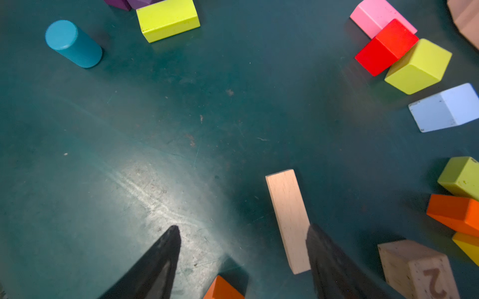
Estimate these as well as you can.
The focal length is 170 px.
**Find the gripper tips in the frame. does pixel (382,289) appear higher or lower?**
Lower

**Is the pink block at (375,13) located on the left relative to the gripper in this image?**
No

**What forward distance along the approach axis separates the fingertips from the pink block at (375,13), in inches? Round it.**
Around 6 in

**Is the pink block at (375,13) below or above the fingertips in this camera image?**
Above

